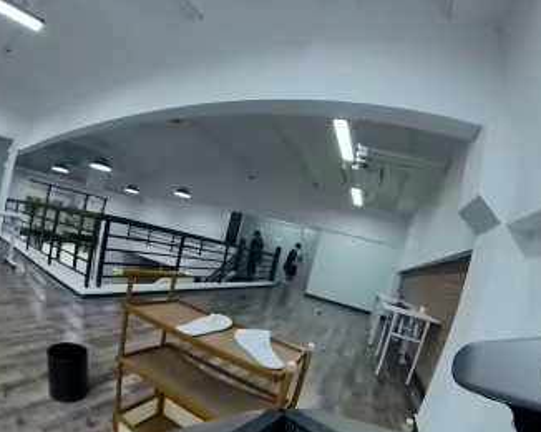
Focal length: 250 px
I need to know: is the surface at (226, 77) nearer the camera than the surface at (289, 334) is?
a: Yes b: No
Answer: a
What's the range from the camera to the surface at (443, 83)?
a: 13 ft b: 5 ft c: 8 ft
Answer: b
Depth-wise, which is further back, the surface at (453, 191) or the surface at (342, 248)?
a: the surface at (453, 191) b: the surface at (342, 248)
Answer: b
